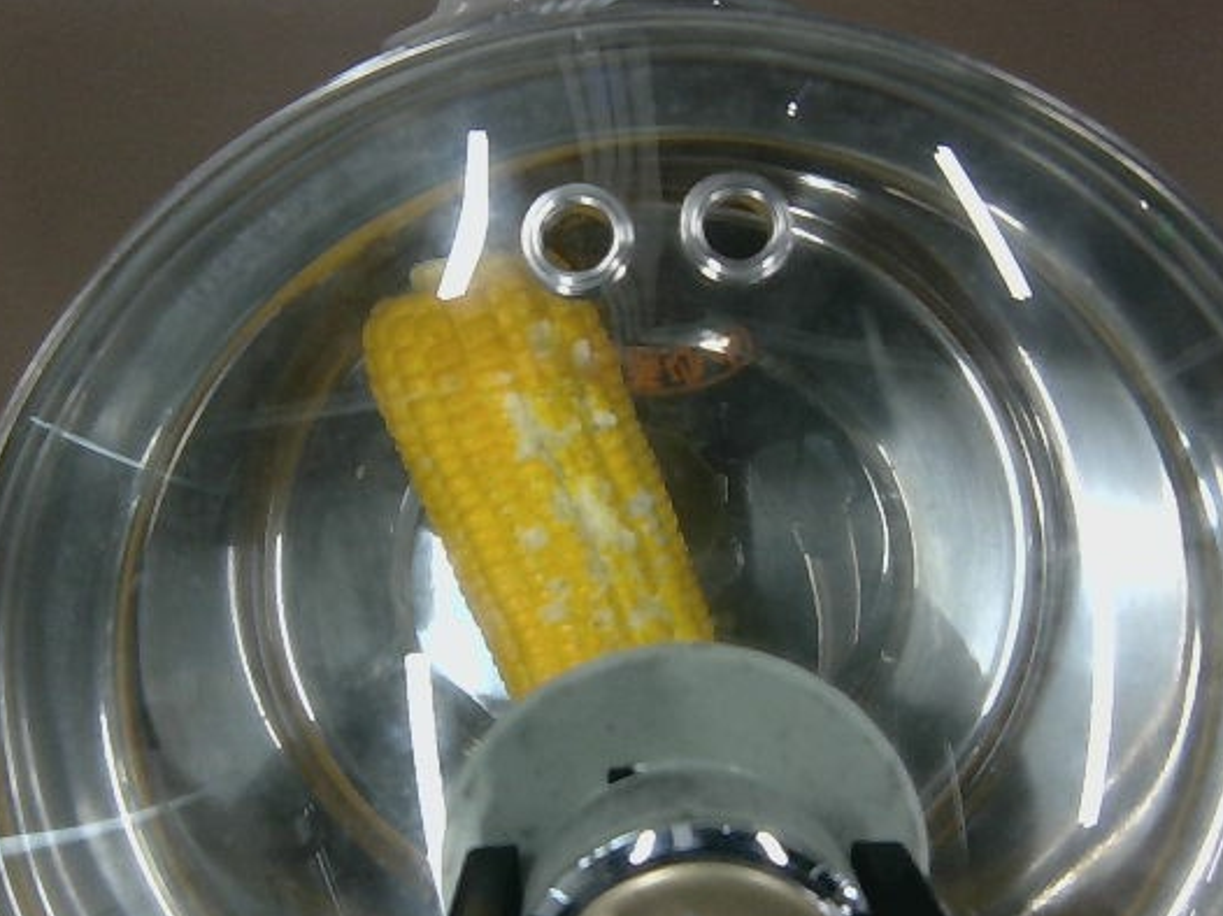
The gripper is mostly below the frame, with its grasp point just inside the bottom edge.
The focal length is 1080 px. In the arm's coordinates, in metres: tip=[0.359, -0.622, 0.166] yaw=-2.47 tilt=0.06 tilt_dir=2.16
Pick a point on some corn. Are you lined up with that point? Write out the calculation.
Corn: at (503, 403)
Where the gripper would land: (684, 903)
Error right in the picture ≈ -0.031 m
Error up in the picture ≈ 0.070 m
Picture right, in the arm's axes = (cos(yaw), sin(yaw)) = (cos(-2.47), sin(-2.47)) = (-0.783, -0.622)
Picture up, in the arm's axes = (-sin(yaw), cos(yaw)) = (0.622, -0.783)
Move = error right × picture right + error up × picture up = -0.031 × (-0.783, -0.622) + 0.070 × (0.622, -0.783) = (0.068, -0.036) m
Target = tip + move = (0.359, -0.622) + (0.068, -0.036) = (0.427, -0.658) m
Length of the move = √(0.068² + (-0.036)²) = 0.077 m
Lined up (within 0.02 m)? 0.077 ≥ 0.02, so no
